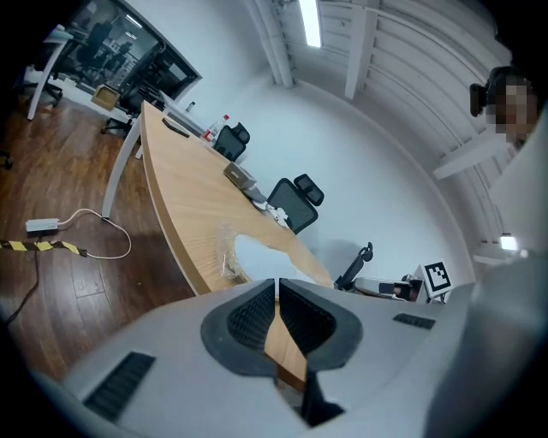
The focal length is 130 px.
Question: What's the range from the camera to the surface at (337, 136), in metres?
Answer: 1.57 m.

Question: What's the range from the camera to the surface at (193, 127), in metres?
Answer: 1.35 m.

Question: What's the range from the camera to the surface at (188, 277), in metres?
Answer: 0.13 m.

